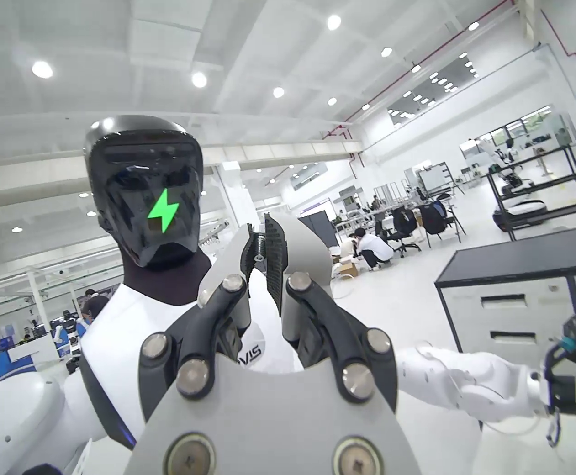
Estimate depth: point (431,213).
roughly 3.23 metres
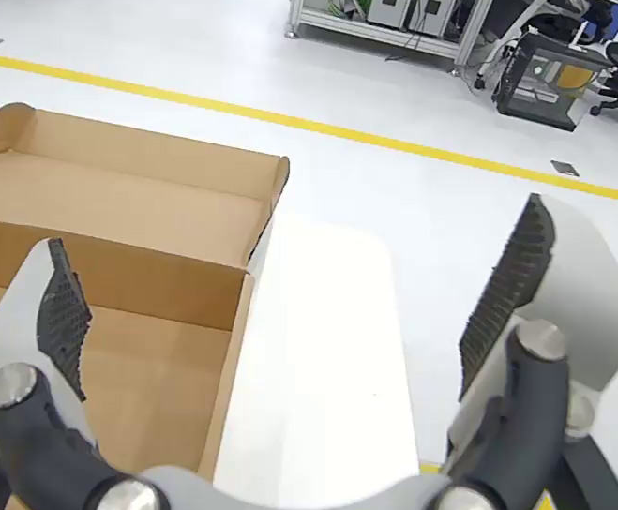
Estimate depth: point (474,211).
roughly 1.84 metres
